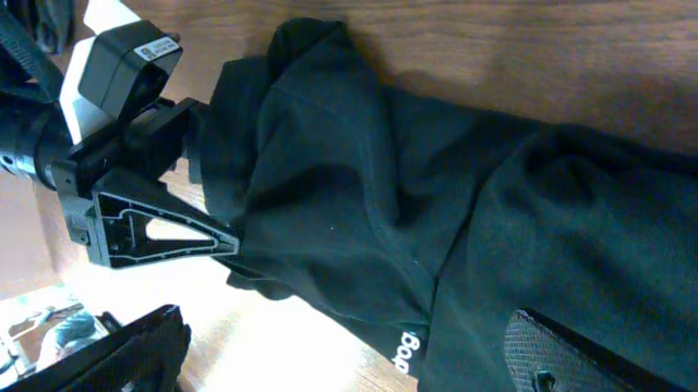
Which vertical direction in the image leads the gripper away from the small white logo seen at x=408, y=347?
up

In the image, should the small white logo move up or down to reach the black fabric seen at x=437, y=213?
up

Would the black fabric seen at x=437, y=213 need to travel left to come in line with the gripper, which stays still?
yep

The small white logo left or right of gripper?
right

